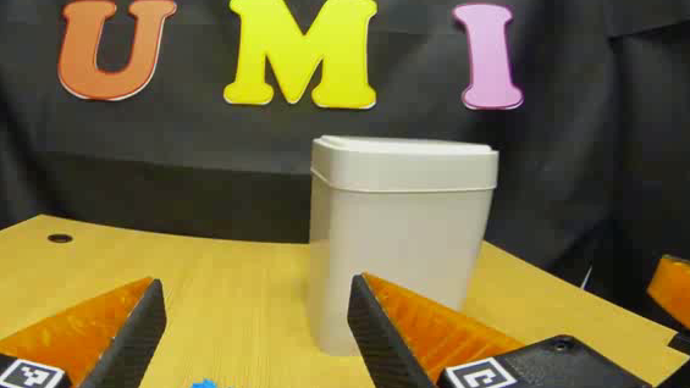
### between the surface at (446, 320) and the surface at (187, 250) which is further from camera
It would be the surface at (187, 250).

### Checking: how far is the surface at (305, 384) from my camera right now?
It's 35.7 centimeters away.

### Give me the depth of the surface at (95, 222).
About 74.5 centimeters.

### How much more depth does the surface at (14, 125) have than the surface at (415, 356)?
Approximately 54.9 centimeters.

### I need the actual distance from the surface at (415, 356) to the surface at (14, 125), not the on-screen one.
The distance is about 97.9 centimeters.

### The surface at (66, 233) — depth?
Somewhere near 62.2 centimeters.

